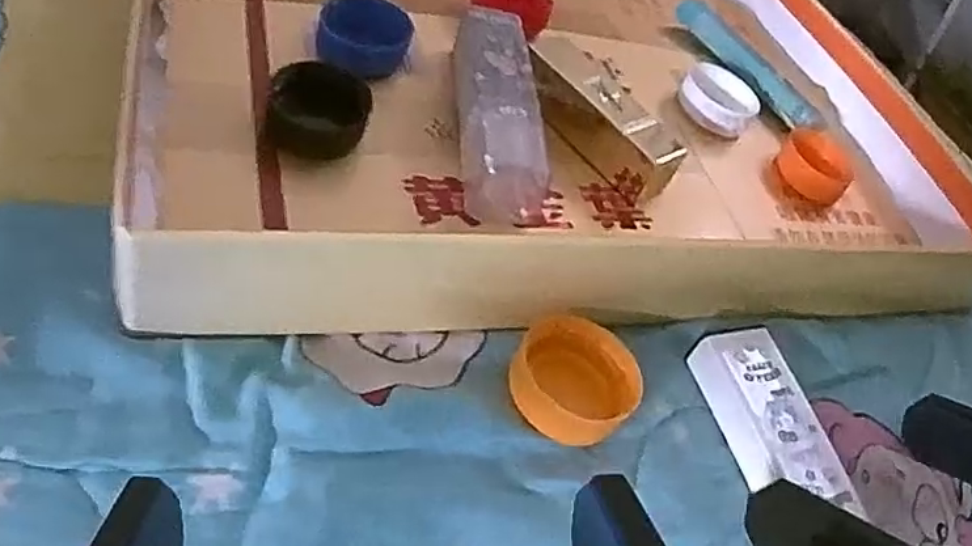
Is the right half of the image free of the white cartoon-printed flat box at pixel 777,410?
no
Of the two sideways gaps around the white cartoon-printed flat box at pixel 777,410, is the gap to the left border the smaller one?
no
